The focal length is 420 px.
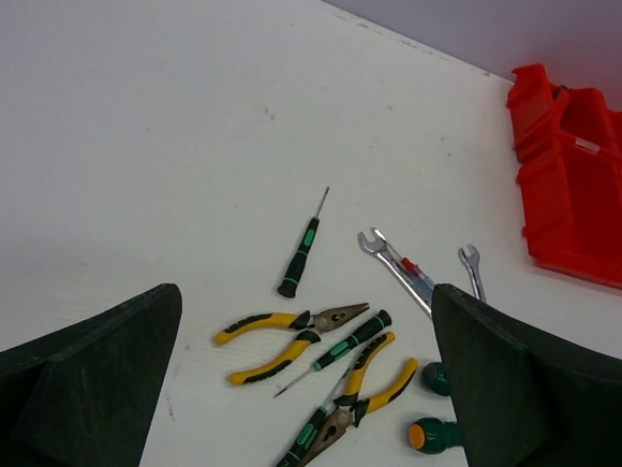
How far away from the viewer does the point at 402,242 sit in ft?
1.65

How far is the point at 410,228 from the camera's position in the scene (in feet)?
1.69

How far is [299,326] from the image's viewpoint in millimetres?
409

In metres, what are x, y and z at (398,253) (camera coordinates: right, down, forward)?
(0.104, 0.024, 0.494)

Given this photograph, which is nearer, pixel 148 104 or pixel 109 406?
pixel 109 406

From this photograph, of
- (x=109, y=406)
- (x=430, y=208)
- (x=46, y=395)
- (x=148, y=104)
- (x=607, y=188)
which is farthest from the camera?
(x=607, y=188)

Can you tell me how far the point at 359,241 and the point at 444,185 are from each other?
0.553ft

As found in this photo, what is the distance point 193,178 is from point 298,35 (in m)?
0.27

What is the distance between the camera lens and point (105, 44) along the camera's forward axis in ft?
1.54

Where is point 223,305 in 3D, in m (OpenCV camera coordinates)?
(-0.084, 0.069, 0.402)

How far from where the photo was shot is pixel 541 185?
0.58 m

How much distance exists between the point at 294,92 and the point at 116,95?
0.679 feet

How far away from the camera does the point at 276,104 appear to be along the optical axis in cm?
51.9

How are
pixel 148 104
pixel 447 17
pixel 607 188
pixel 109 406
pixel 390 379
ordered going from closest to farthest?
pixel 109 406 < pixel 390 379 < pixel 148 104 < pixel 607 188 < pixel 447 17

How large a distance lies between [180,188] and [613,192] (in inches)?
22.93

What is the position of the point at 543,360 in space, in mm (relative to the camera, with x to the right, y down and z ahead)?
(43, 24, 76)

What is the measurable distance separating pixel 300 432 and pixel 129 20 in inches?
19.19

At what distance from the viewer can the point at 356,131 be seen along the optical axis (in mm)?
548

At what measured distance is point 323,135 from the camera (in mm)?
525

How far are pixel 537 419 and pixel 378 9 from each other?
2.196 ft

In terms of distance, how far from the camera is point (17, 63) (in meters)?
0.43

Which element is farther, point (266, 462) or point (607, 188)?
point (607, 188)

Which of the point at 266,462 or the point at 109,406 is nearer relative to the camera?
the point at 109,406
